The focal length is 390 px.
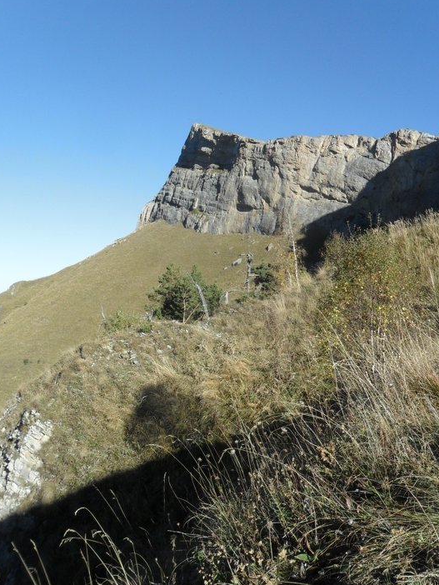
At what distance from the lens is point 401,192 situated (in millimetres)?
64641

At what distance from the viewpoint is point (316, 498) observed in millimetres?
2145

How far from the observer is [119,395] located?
814cm

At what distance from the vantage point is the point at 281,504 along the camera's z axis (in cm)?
234

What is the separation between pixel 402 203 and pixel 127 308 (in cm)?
4687

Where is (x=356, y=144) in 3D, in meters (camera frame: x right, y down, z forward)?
(27.20, -29.25, 76.53)

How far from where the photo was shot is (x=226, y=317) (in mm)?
11158

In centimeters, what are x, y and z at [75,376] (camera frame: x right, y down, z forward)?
(-358, 208, 988)

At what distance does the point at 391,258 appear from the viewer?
213 inches

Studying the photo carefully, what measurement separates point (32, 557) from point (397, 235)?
8814 millimetres

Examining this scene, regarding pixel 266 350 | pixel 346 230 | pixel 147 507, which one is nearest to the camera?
pixel 147 507

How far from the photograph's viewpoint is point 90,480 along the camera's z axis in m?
6.54

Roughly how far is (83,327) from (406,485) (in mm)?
57148

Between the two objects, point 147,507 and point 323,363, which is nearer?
point 323,363

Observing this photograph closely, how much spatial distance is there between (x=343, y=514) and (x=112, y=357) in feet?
28.2

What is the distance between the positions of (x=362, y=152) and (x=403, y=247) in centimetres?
7613

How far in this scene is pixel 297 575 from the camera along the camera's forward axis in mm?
1902

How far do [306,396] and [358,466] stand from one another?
7.15 ft

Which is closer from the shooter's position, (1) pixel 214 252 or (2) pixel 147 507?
(2) pixel 147 507

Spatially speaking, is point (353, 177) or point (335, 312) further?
point (353, 177)

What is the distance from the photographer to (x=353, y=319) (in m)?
4.84

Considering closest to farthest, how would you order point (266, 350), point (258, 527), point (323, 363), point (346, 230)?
point (258, 527), point (323, 363), point (266, 350), point (346, 230)

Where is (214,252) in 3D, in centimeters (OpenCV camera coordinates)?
(-94, -777, 7518)
